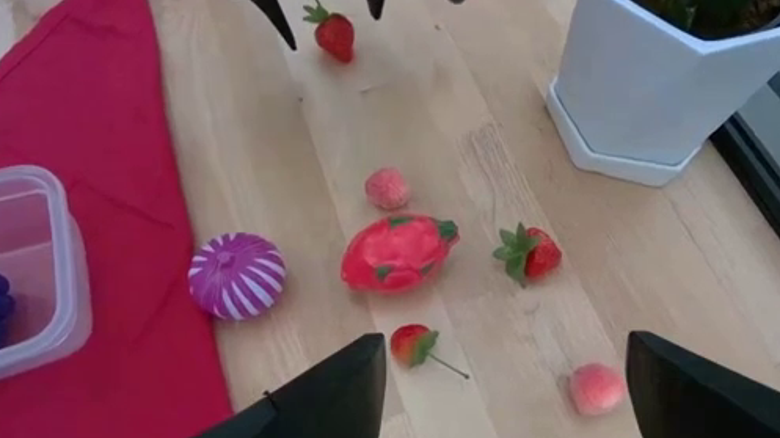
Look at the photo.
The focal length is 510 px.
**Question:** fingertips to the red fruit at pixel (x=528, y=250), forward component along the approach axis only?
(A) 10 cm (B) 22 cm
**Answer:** B

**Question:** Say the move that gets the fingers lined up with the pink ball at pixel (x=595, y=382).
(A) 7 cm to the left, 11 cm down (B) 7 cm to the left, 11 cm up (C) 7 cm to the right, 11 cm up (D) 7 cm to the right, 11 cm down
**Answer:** D

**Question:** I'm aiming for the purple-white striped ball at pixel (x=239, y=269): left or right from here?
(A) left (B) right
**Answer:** A

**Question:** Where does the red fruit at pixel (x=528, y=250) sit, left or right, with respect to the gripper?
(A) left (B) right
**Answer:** B

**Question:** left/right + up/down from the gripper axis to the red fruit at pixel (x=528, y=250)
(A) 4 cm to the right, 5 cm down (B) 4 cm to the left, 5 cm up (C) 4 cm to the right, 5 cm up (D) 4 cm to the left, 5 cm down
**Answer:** A

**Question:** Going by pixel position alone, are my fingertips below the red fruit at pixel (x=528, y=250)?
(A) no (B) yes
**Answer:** B

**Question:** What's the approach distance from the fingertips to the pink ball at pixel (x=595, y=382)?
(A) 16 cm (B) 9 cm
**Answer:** A

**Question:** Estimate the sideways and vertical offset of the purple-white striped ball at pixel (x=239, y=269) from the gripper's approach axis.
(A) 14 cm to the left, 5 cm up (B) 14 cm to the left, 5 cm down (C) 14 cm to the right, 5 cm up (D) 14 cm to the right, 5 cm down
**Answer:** B

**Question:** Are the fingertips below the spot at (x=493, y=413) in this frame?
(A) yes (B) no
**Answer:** B

